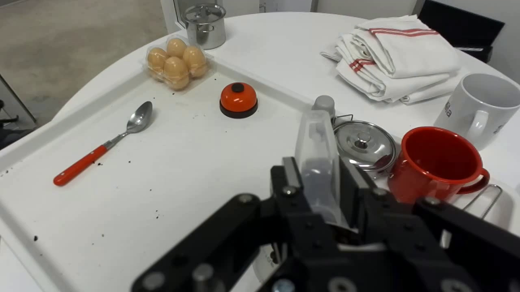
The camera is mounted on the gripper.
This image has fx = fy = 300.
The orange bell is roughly 0.065 meters across.
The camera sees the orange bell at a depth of 0.510 meters.
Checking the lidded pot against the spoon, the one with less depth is the lidded pot.
